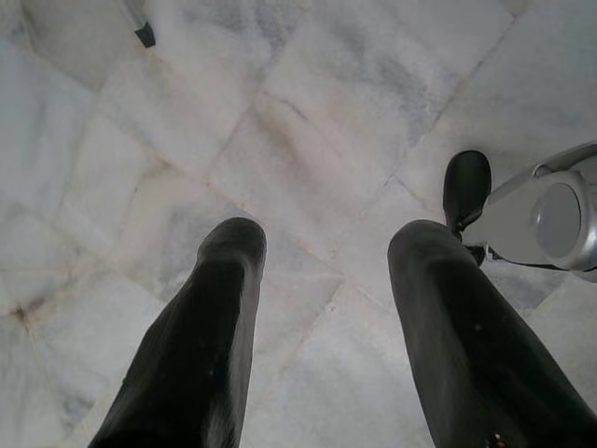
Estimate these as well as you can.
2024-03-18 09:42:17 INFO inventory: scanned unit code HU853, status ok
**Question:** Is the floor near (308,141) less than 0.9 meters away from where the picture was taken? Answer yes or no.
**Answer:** Yes

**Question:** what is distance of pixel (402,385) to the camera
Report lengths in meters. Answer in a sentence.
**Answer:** The z-distance from the camera to pixel (402,385) is 0.655 meters.

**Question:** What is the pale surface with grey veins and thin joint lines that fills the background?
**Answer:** A marble-look tiled floor

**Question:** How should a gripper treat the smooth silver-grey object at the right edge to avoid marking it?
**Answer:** Grip it gently, without scraping

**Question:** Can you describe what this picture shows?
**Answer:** Two dark gripper fingers point over a pale, grey-veined tiled floor, with a silver-grey and black object at the right edge and a thin black-tipped object at the top left.

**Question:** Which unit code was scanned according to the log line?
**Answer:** HU853

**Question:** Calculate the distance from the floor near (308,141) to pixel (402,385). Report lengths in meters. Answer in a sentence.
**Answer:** The floor near (308,141) and pixel (402,385) sit about 0.455 meters from each other.

